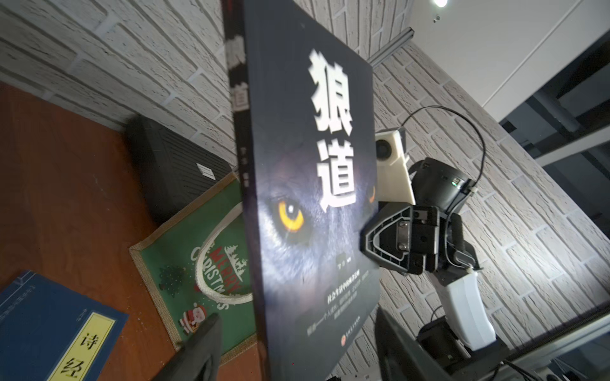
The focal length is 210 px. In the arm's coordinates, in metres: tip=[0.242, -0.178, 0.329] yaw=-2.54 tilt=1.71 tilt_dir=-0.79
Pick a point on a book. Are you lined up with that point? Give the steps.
Book: at (60, 331)
Spot straight below the gripper: below the picture
Gap right in the picture ~ -0.068 m
Gap up in the picture ~ 0.132 m
Picture right, in the arm's axes = (cos(yaw), sin(yaw)) = (cos(-2.54), sin(-2.54)) = (-0.824, -0.566)
Picture up, in the arm's axes = (-sin(yaw), cos(yaw)) = (0.566, -0.824)
Move = gap right * picture right + gap up * picture up = -0.068 * (-0.824, -0.566) + 0.132 * (0.566, -0.824) = (0.131, -0.070) m
Target = tip + move = (0.242, -0.178) + (0.131, -0.070) = (0.373, -0.248) m
Distance to move = sqrt(0.131**2 + (-0.070)**2) = 0.149 m
Lined up (within 0.02 m)? 0.149 >= 0.02, so no
